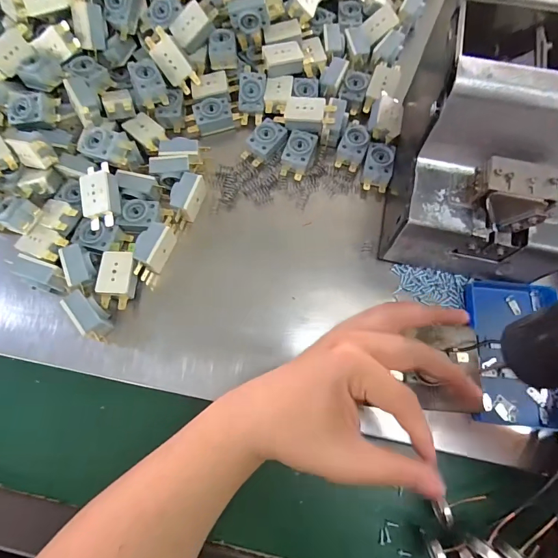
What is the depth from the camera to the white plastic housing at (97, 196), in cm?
32.4
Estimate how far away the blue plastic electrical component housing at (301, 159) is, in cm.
35.6
